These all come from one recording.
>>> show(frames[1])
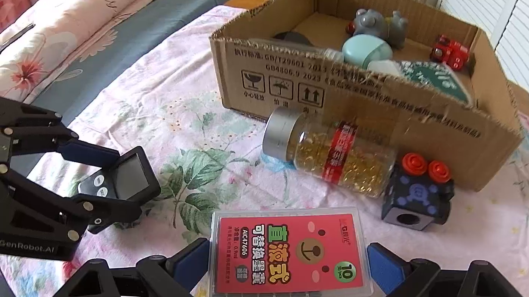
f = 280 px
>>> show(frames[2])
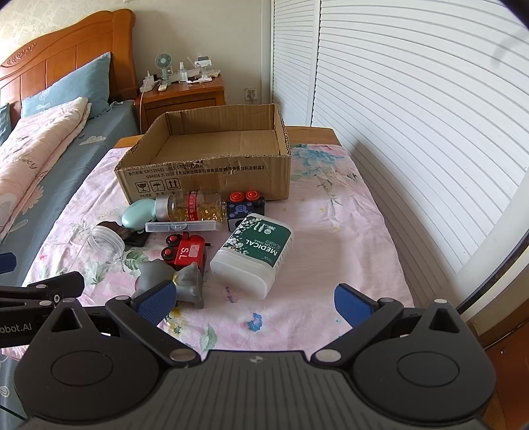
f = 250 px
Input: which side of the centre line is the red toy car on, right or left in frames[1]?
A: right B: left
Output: A: right
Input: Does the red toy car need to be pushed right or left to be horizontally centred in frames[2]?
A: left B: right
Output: B: right
